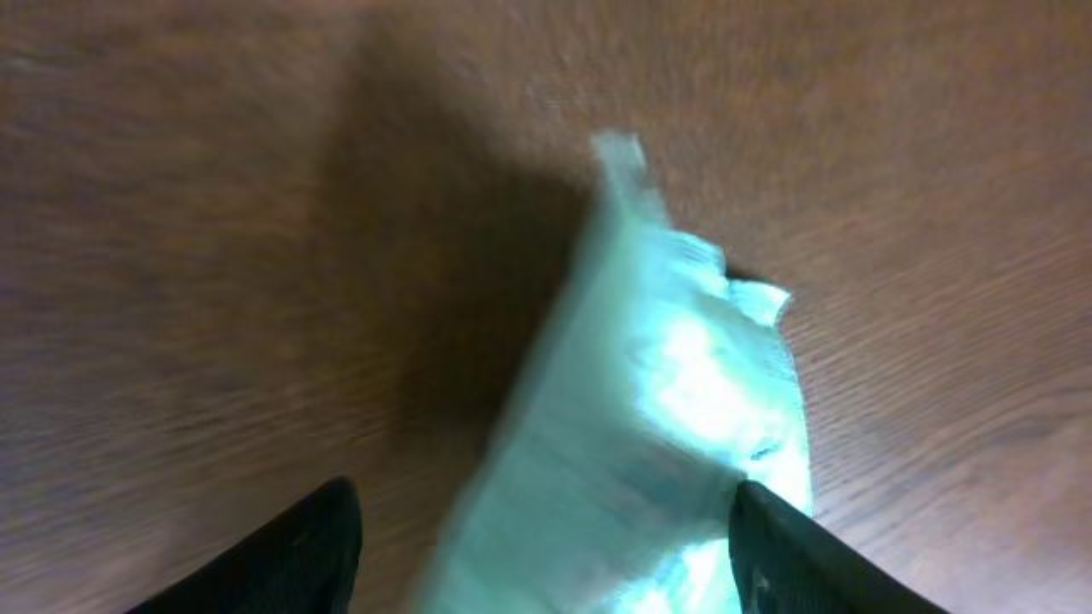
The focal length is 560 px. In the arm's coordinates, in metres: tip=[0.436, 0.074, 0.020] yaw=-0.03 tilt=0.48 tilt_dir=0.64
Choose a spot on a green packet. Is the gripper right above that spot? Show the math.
Green packet: at (654, 415)
Where the gripper would land: (511, 471)
Gap right in the picture ≈ 0.023 m
Gap up in the picture ≈ 0.014 m
Picture right, in the arm's axes = (cos(yaw), sin(yaw)) = (cos(-0.03), sin(-0.03)) = (1.000, -0.030)
Picture up, in the arm's axes = (-sin(yaw), cos(yaw)) = (0.030, 1.000)
Move = gap right * picture right + gap up * picture up = 0.023 * (1.000, -0.030) + 0.014 * (0.030, 1.000) = (0.023, 0.013) m
Target = tip + move = (0.436, 0.074) + (0.023, 0.013) = (0.459, 0.087) m
Distance to move = sqrt(0.023^2 + 0.013^2) = 0.026 m
Lined up (within 0.02 m)? 0.026 >= 0.02, so no
